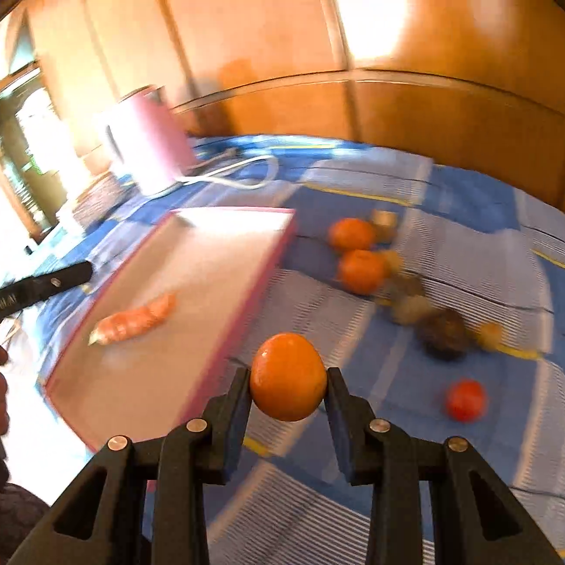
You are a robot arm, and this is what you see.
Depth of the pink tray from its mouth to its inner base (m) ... 0.027
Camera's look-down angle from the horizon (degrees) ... 45
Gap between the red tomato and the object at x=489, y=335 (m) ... 0.035
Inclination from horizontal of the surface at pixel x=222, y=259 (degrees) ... 1
